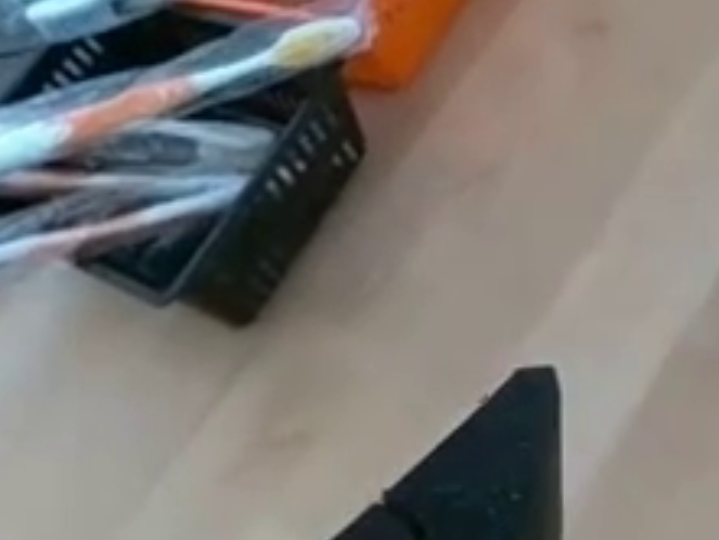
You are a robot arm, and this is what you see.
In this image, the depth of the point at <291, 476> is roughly 0.364 metres.
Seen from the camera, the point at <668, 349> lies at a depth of 0.320 metres.
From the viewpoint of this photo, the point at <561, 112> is 0.390 metres away.
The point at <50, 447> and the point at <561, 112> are 0.229 metres apart.
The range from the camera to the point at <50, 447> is 0.424 metres.
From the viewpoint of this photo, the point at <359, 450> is 0.356 metres away.
